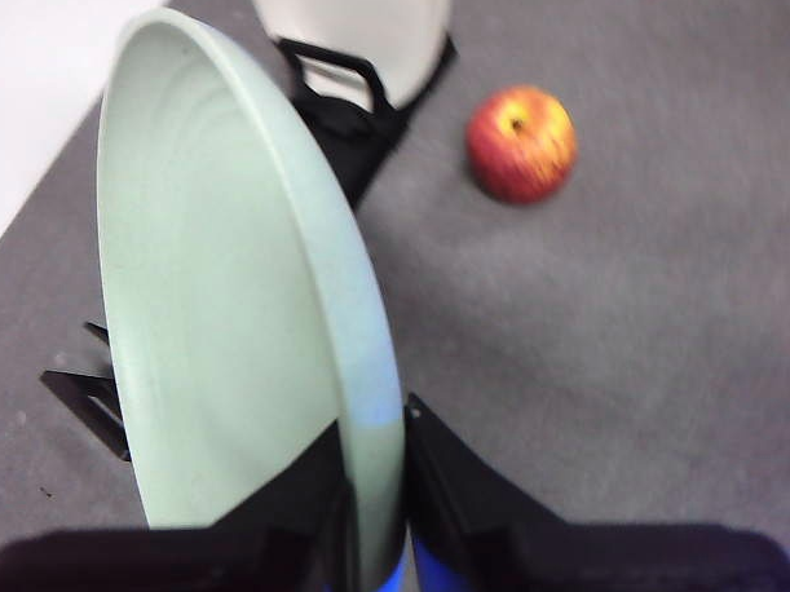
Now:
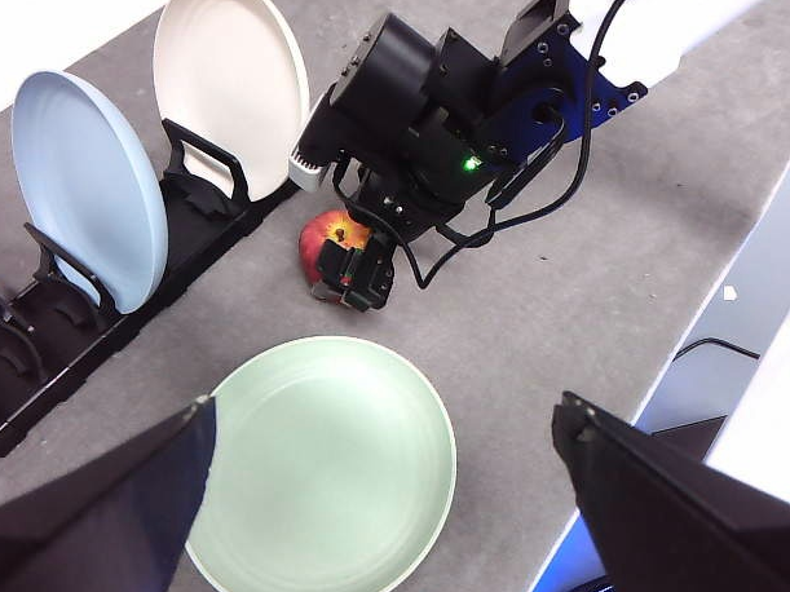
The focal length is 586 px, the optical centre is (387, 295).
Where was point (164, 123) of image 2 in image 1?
[278, 43]
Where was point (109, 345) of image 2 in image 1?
hidden
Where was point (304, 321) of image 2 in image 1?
[488, 232]
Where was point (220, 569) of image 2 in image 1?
hidden
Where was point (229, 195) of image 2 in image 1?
[368, 109]
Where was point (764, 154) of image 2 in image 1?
out of view
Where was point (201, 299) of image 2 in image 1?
[366, 233]
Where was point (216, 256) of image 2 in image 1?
[369, 182]
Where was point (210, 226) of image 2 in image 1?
[353, 151]
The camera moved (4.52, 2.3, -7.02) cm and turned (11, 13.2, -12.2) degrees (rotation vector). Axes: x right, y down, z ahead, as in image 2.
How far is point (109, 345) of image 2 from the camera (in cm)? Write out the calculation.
In image 1: hidden, so can't triangulate
Depth by eye ≈ 51.5 cm
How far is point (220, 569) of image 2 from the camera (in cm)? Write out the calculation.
In image 1: hidden, so can't triangulate
Depth by eye ≈ 39.6 cm
